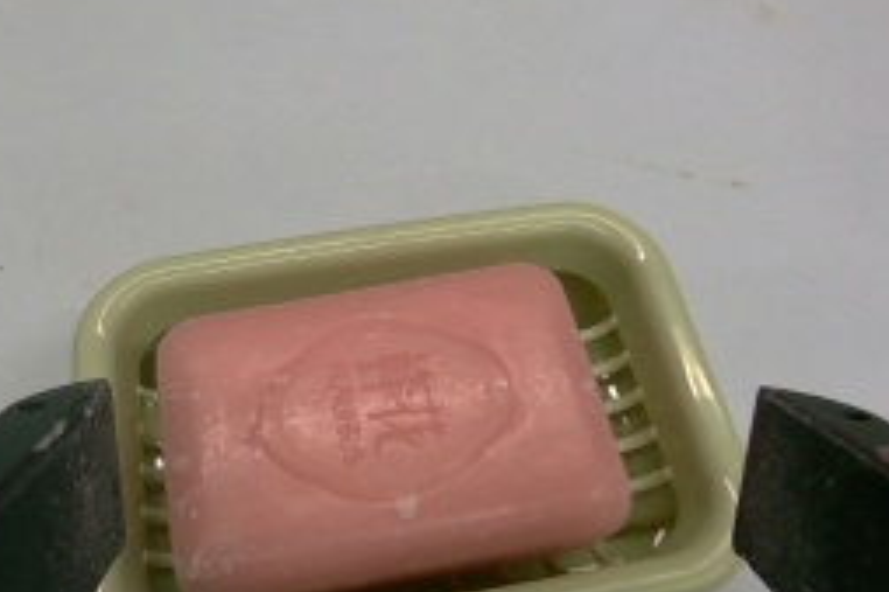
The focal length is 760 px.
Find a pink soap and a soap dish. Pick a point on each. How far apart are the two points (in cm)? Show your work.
Pink soap: at (383, 432), depth ≈ 12.6 cm
Soap dish: at (677, 394), depth ≈ 14.5 cm
Offset across the image ≈ 5.7 cm
Depth offset = 14.5 - 12.6 = 1.9 cm
Straight-line distance = sqrt(offset across the image^2 + depth offset^2) = sqrt(5.7^2 + 1.9^2) = 6.0 cm
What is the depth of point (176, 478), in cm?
12.5
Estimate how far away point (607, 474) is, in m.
0.126
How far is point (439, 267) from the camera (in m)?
0.162
